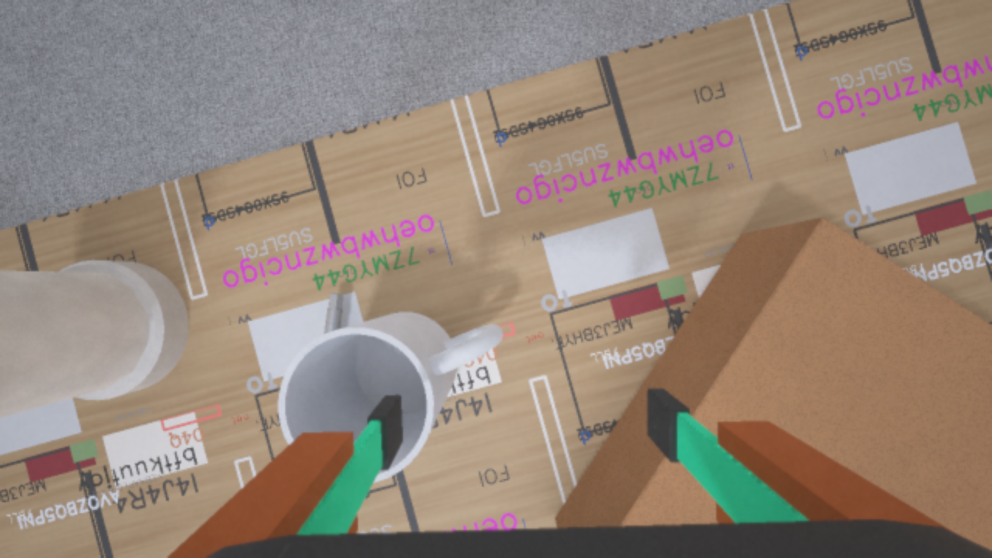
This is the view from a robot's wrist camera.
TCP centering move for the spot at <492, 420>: 1cm to the left and 5cm down
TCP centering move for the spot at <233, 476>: 19cm to the left and 9cm down
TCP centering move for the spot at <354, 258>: 11cm to the left and 6cm up
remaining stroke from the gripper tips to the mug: 10cm
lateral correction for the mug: 9cm to the left
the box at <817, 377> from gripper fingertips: 15cm
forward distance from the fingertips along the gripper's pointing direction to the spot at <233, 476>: 10cm
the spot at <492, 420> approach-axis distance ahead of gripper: 10cm
